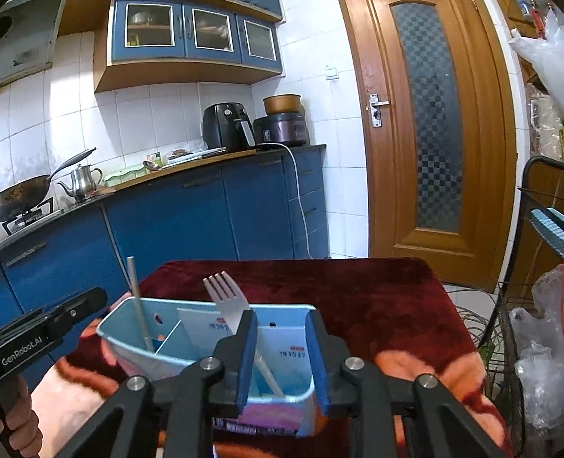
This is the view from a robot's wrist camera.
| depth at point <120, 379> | 0.220 metres. |
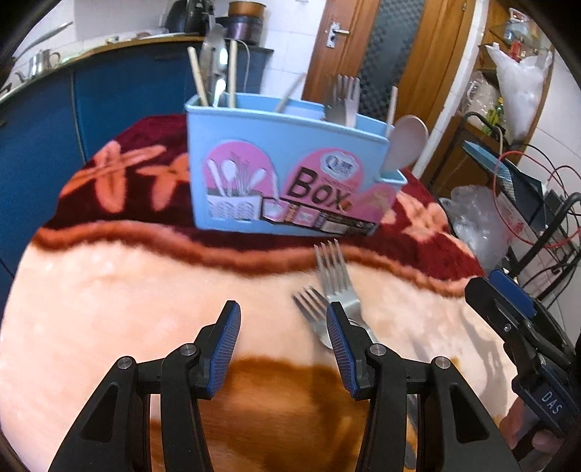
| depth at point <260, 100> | 0.162 metres. |
